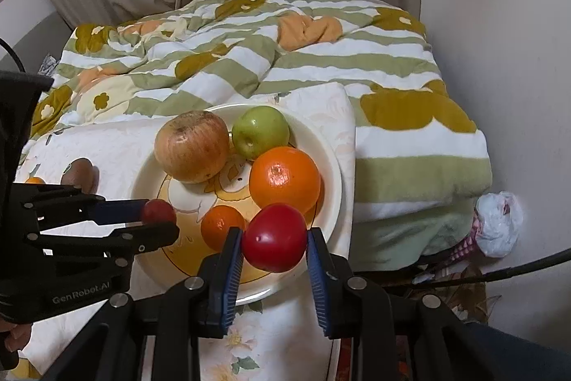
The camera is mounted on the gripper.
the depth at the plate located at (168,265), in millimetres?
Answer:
Roughly 199 millimetres.
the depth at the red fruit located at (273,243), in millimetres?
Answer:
Roughly 105 millimetres.
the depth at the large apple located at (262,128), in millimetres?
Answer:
Roughly 217 millimetres.
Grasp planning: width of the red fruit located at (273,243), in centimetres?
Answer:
Roughly 2.8 centimetres.
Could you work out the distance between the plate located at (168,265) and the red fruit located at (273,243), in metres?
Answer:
Roughly 0.142 metres.
